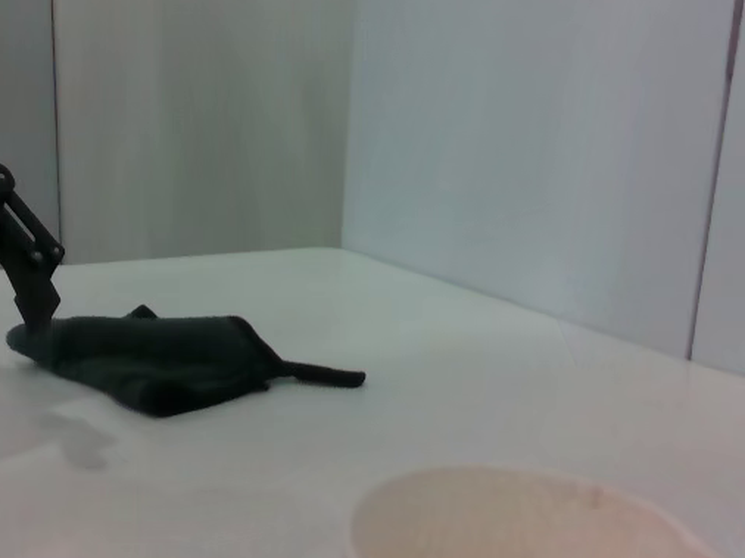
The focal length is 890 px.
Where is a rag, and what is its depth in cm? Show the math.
Position in the image: (164, 358)
Endpoints: (10, 344), (359, 386)
Span in the image = √((359 − 10)² + (386 − 344)²) = 352 px
Actual span ≈ 19.3 cm
Depth = focal length × actual span ÷ span in the image = 890 × 19.3 ÷ 352 = 48.8 cm
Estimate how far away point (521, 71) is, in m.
0.667
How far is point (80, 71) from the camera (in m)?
1.675
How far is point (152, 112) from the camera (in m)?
1.455
